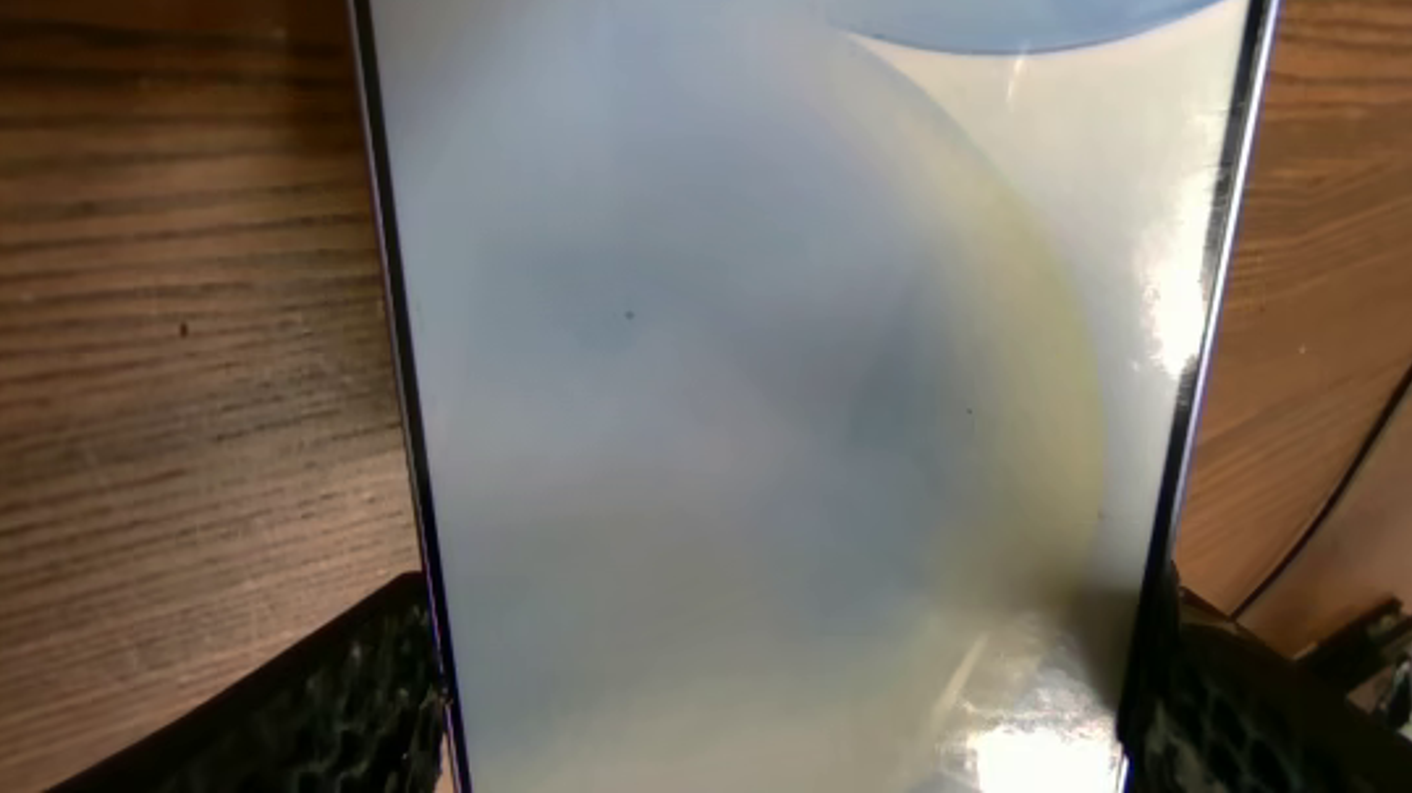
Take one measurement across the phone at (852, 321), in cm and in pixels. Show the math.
Actual size ≈ 7.3 cm
Edge pixels: (391, 321), (1211, 321)
Size in the image = 1211 − 391 = 820 px
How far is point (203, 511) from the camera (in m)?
0.137
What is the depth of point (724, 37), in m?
0.067
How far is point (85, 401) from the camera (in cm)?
12.2
